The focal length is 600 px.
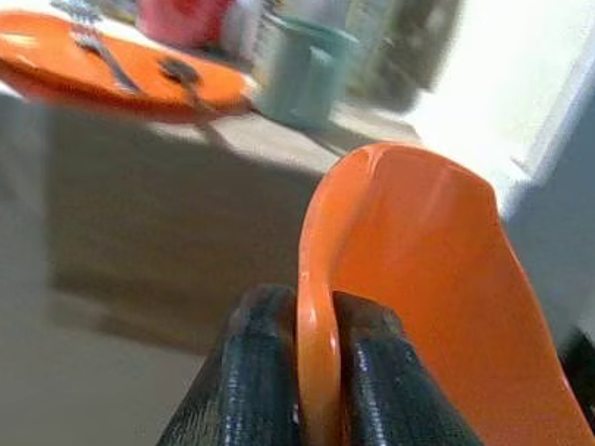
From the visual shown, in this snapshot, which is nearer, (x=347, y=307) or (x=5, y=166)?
(x=347, y=307)

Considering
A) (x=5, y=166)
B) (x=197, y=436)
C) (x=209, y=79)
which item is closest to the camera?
(x=197, y=436)

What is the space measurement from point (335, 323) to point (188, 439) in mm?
25

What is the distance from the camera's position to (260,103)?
533 mm

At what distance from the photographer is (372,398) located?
6.6 centimetres

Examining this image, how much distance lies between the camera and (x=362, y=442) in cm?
6.3

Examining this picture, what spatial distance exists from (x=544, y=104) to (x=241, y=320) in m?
0.452

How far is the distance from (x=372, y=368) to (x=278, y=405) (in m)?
0.012

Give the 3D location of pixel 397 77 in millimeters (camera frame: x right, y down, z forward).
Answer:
(133, -196, 834)

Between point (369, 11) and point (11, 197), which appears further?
point (369, 11)

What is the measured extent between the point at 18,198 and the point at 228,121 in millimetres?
165

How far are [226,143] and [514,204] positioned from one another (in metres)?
0.216

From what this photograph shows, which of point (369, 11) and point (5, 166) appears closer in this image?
point (5, 166)

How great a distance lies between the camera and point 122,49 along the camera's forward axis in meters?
0.559

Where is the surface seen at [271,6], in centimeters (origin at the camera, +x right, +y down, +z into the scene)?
(-3.1, -24.2, 68.6)

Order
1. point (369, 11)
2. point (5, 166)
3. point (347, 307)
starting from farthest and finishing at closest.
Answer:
point (369, 11) > point (5, 166) > point (347, 307)

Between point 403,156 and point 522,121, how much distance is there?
0.384m

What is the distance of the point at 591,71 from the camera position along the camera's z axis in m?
0.430

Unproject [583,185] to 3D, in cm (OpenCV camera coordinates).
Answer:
(20.6, -2.6, 44.9)

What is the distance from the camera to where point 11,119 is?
39.1cm

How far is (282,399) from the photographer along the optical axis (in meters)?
0.066

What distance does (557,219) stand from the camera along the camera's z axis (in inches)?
18.12

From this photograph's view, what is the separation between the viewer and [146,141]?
1.337 feet
